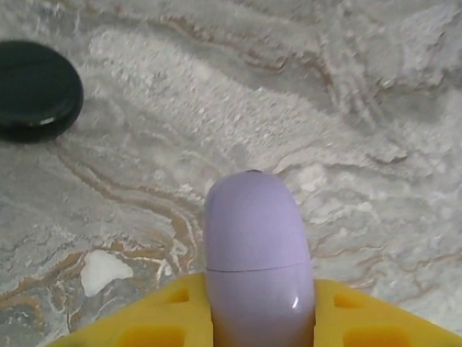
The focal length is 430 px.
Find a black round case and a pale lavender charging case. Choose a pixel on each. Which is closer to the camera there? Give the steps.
Black round case: pixel (21, 90), depth: about 18.3 cm
Pale lavender charging case: pixel (257, 244), depth: about 7.6 cm
Compare the depths: 7.6 < 18.3
Closer to the camera: pale lavender charging case
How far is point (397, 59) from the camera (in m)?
0.365
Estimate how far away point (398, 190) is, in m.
0.299
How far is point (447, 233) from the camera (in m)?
0.305
